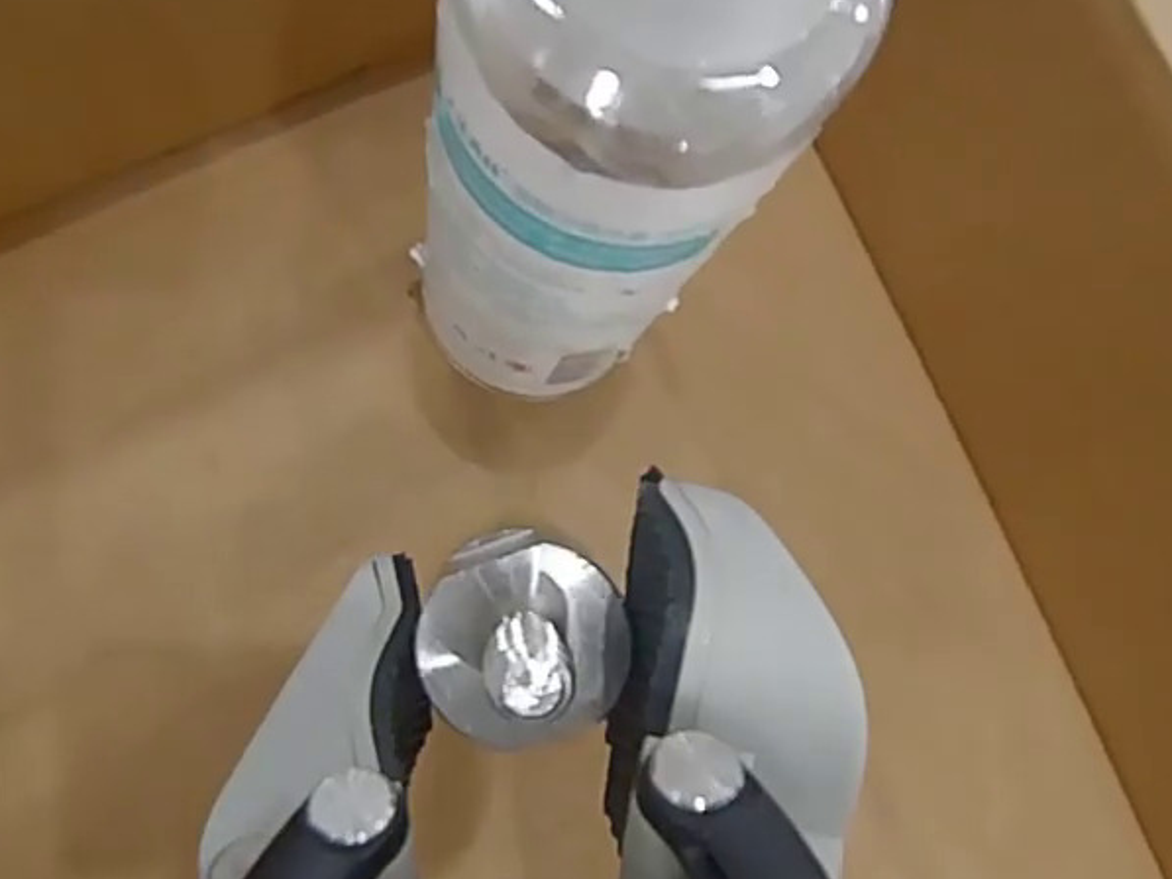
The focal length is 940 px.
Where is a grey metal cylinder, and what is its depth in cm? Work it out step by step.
Pixel: (523, 644)
Edges: (475, 740), (570, 548)
Size in the image = √((570 - 475)² + (740 - 548)²) = 214 px
Physical size ≈ 2.5 cm
Distance from the camera = focal length · physical size / size in the image = 940 · 2.5 / 214 = 11.0 cm
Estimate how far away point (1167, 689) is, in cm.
16.4
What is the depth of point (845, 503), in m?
0.180
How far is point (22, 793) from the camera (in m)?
0.159
